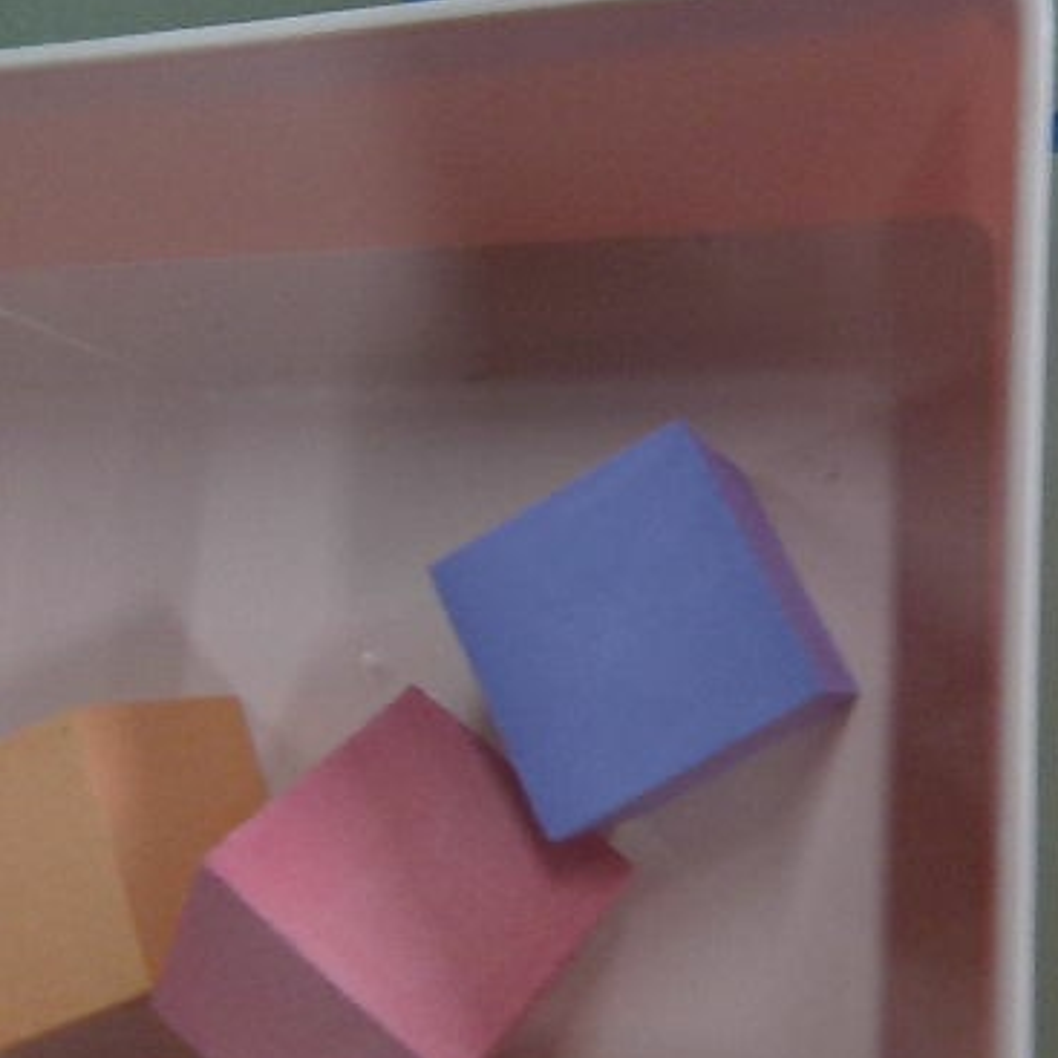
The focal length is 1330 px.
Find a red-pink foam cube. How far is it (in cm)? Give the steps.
Location: (373, 929)
Endpoints: (245, 823), (501, 1037)
Span in pixels = sqrt((501 - 245)**2 + (1037 - 823)**2) = 334 px
True span ~ 6.2 cm
Depth = focal length * true span / span in pixels = 1330 * 6.2 / 334 = 24.7 cm
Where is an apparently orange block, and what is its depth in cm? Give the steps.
Location: (38, 857)
Endpoints: (27, 731), (132, 996)
Span in pixels = sqrt((132 - 27)**2 + (996 - 731)**2) = 285 px
True span ~ 6.2 cm
Depth = focal length * true span / span in pixels = 1330 * 6.2 / 285 = 28.9 cm
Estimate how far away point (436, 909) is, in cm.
25.6
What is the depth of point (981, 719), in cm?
29.9
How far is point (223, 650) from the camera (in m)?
0.350
